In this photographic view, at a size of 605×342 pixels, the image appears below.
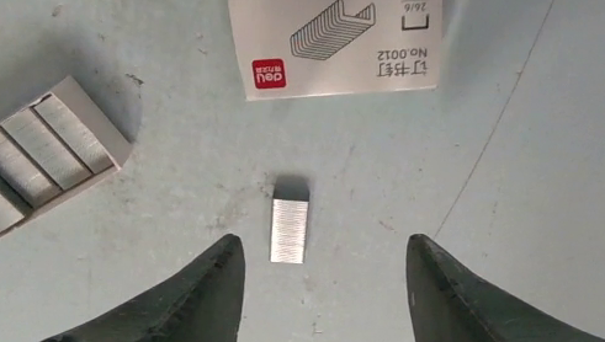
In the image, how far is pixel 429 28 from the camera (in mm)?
135

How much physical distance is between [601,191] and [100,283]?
18.6cm

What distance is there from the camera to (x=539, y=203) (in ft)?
0.59

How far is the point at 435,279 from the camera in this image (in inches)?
4.09

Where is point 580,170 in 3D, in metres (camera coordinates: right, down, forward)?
(0.094, 0.000, 0.174)

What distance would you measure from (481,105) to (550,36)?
0.03m

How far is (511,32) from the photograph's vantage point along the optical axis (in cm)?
15.2

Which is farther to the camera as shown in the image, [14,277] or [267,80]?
[14,277]

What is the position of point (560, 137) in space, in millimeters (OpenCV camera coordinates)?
(83, -11, 168)

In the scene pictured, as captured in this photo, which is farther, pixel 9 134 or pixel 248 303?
pixel 248 303

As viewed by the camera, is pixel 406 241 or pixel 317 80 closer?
pixel 317 80

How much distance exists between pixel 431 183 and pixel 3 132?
0.14 m

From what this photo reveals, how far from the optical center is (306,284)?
202 mm

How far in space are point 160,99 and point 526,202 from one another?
0.13 meters

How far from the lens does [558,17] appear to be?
0.15m

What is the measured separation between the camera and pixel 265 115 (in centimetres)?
16.7

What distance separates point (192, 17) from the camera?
15.3cm

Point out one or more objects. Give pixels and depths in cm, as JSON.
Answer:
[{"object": "grey tray", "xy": [28, 156], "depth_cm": 16.9}, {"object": "white printed staple box", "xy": [337, 31], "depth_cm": 13.6}]
